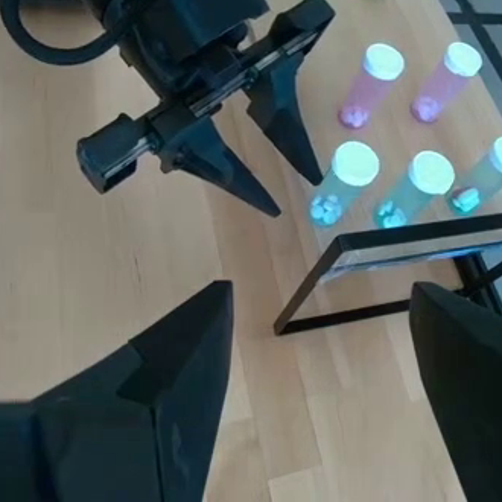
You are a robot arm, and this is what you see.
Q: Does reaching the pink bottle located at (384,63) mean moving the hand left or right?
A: For the pink bottle located at (384,63), it's right.
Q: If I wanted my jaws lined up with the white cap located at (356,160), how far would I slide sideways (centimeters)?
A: About 3.7 centimeters right, I think.
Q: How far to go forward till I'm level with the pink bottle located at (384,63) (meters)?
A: 0.245 meters along the approach axis.
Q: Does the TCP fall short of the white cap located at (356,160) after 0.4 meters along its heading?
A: no
